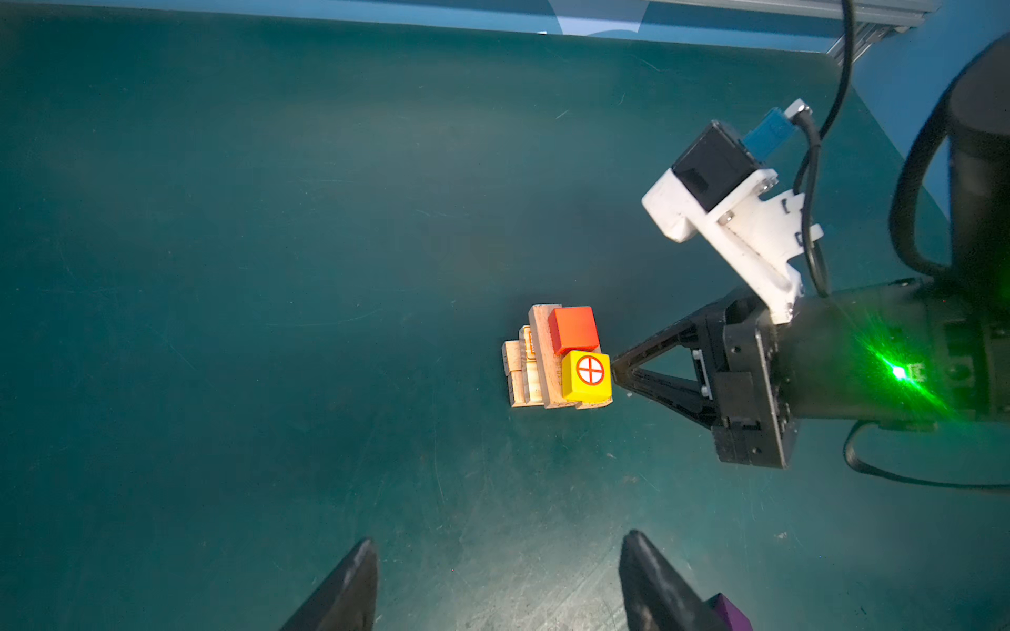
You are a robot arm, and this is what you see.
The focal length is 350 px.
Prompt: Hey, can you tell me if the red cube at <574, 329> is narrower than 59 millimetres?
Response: Yes

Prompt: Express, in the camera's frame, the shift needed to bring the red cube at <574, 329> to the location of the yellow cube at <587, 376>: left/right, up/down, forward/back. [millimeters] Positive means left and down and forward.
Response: -6, +31, -15

